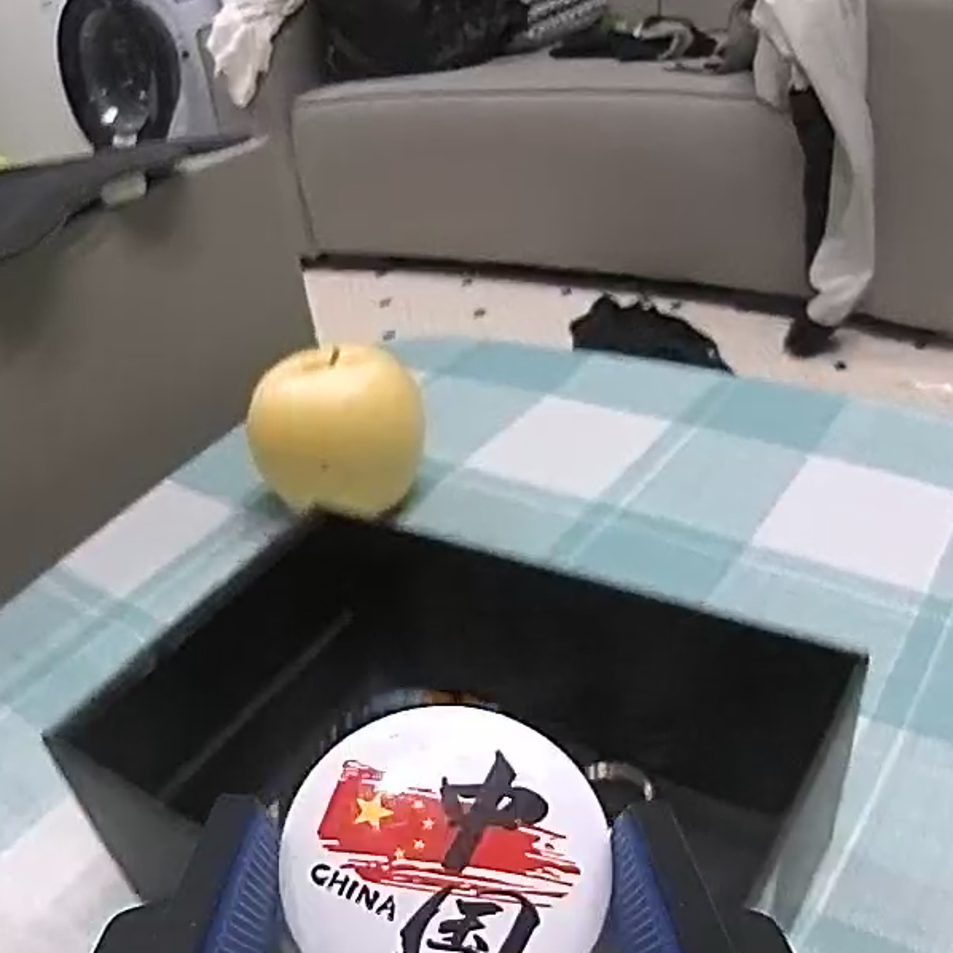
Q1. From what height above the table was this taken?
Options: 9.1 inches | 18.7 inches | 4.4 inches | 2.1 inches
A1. 9.1 inches

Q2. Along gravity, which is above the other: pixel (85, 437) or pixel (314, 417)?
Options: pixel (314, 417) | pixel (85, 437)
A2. pixel (314, 417)

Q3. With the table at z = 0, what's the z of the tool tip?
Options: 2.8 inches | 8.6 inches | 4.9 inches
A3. 4.9 inches

